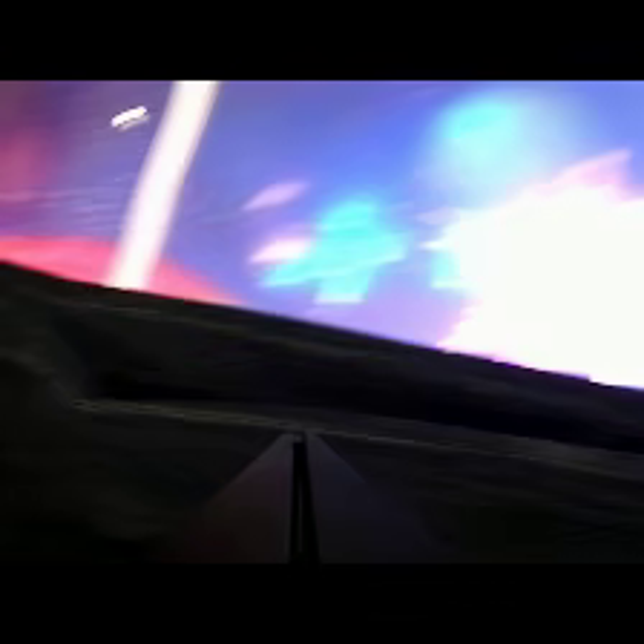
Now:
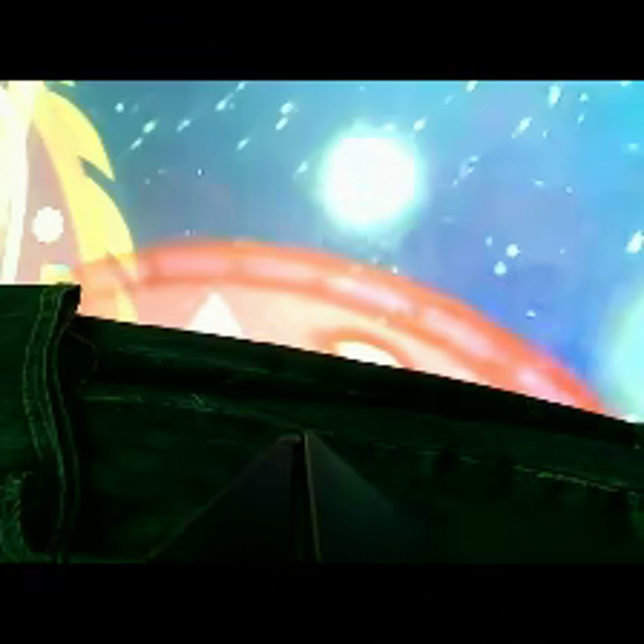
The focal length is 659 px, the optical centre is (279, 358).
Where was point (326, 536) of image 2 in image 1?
on the gripper
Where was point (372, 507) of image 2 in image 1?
on the gripper
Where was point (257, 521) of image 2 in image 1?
on the gripper
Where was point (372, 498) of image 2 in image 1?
on the gripper
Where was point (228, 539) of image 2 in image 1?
on the gripper
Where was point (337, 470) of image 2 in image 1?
on the gripper
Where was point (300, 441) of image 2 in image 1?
on the gripper
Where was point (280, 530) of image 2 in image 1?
on the gripper
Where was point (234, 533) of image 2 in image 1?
on the gripper
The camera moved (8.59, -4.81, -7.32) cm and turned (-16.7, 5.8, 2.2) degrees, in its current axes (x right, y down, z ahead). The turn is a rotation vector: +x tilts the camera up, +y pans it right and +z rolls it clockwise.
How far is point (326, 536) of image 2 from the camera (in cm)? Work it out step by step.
In image 1: it moves with the camera, so can't triangulate
Estimated depth ≈ 11.1 cm
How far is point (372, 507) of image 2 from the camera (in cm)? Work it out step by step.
In image 1: it moves with the camera, so can't triangulate
Estimated depth ≈ 12.0 cm
